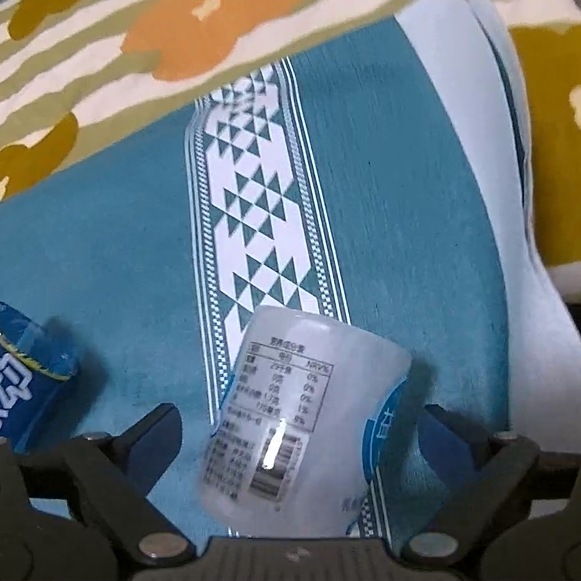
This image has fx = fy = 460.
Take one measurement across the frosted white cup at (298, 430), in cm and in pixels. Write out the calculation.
Real size ~ 5.4 cm
Edge pixels: (221, 403), (378, 459)
Size in the image = sqrt((378 - 221)**2 + (459 - 403)**2) = 167 px
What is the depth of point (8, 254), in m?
0.273
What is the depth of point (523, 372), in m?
0.137
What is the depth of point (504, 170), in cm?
16.2
